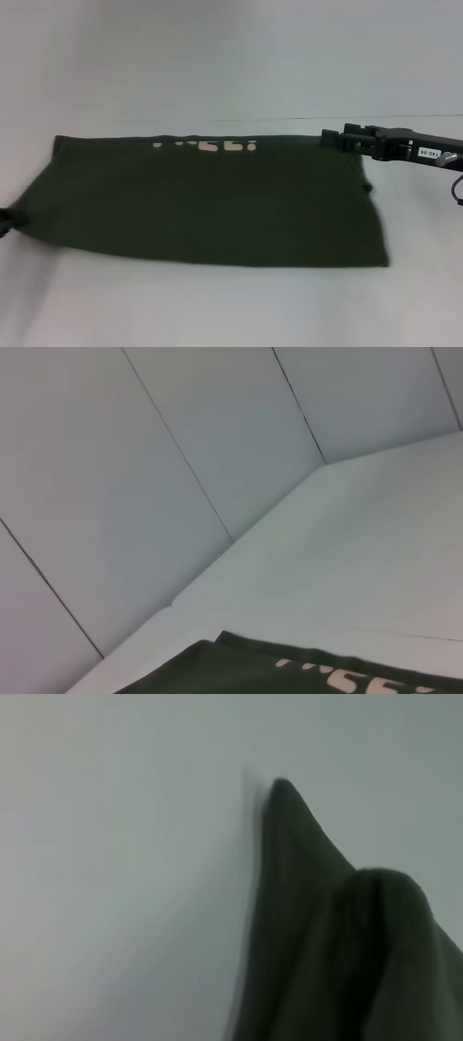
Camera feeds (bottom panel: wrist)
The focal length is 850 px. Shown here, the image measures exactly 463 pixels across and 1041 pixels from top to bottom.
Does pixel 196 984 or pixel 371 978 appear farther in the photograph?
pixel 371 978

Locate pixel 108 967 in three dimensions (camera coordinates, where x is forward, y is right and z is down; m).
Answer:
(0.242, -0.035, 0.028)

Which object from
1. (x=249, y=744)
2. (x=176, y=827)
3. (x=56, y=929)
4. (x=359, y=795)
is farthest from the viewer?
(x=359, y=795)

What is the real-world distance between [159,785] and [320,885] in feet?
0.267

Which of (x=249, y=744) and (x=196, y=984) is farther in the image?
(x=249, y=744)

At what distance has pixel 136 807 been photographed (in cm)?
29.1

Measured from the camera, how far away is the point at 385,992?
0.962 feet

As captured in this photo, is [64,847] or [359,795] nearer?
[64,847]

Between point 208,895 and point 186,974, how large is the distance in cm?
3.9

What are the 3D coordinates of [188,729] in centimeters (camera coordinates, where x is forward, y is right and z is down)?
(34.3, -1.7, -5.5)

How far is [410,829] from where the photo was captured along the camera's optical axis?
470mm

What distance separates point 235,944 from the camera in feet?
0.961

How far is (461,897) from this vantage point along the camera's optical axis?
0.475 metres

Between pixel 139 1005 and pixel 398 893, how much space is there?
12.8cm

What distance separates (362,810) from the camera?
0.433m

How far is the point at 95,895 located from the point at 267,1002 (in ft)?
0.245

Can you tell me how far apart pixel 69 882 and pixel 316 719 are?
9.25 inches

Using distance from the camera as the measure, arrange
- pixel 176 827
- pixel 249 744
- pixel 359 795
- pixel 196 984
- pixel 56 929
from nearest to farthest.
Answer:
pixel 56 929
pixel 196 984
pixel 176 827
pixel 249 744
pixel 359 795

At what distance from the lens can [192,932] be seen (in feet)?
0.913

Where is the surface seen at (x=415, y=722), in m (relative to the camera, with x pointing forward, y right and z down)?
(0.573, 0.125, -0.098)

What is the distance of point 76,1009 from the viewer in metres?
0.225

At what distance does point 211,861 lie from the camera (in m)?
0.308
